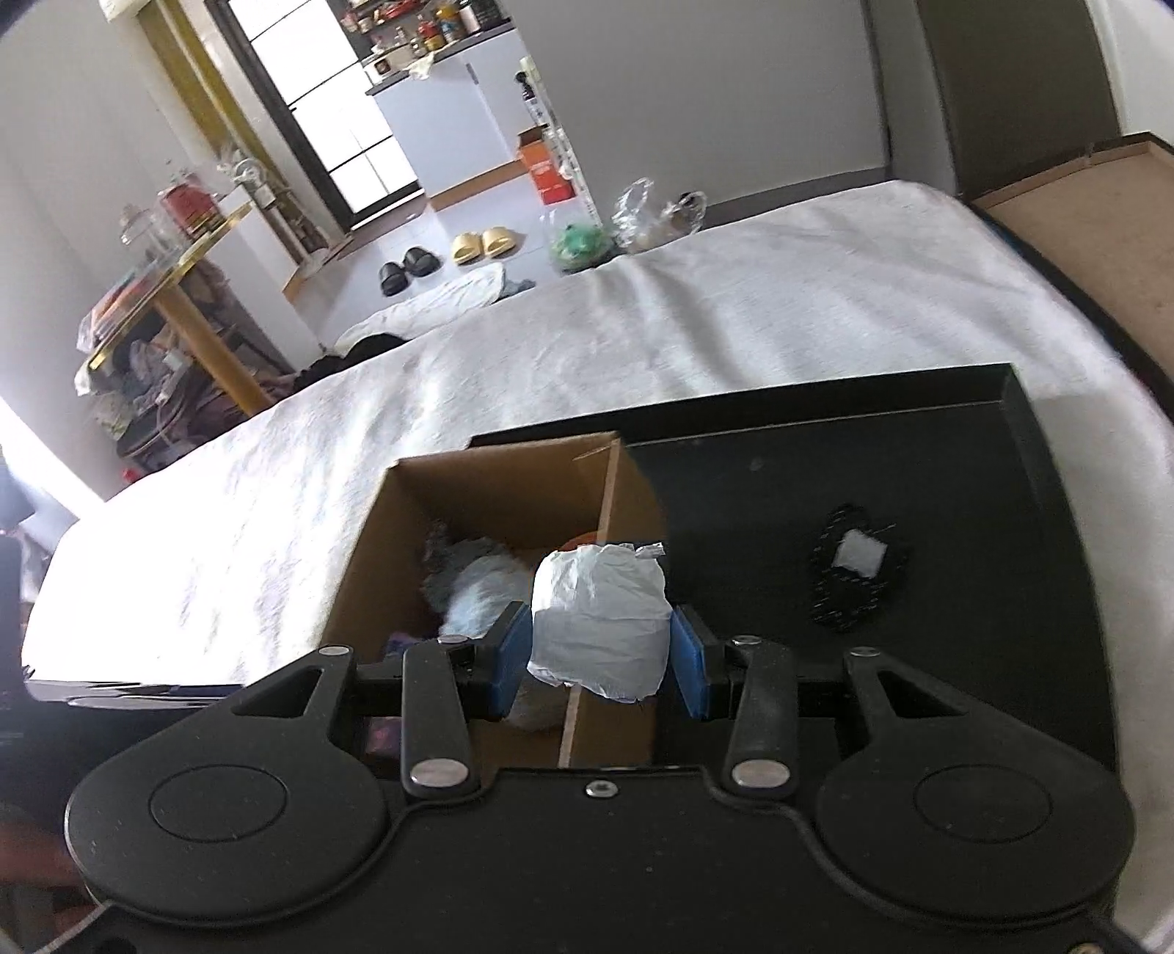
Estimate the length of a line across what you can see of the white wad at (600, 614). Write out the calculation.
True size: about 3.6 cm
Edge pixels: (595, 693), (606, 544)
Size in pixels = sqrt((606 - 595)^2 + (693 - 544)^2) = 149 px
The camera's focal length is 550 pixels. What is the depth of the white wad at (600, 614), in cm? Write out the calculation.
Depth = focal length * true size / size in pixels = 550 * 3.6 / 149 = 13.3 cm
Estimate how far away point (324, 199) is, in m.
2.489
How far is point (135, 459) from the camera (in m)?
1.079
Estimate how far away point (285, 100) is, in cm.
201.1
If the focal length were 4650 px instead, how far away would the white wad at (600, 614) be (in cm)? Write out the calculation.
Depth = focal length * true size / size in pixels = 4650 * 3.6 / 149 = 112.3 cm
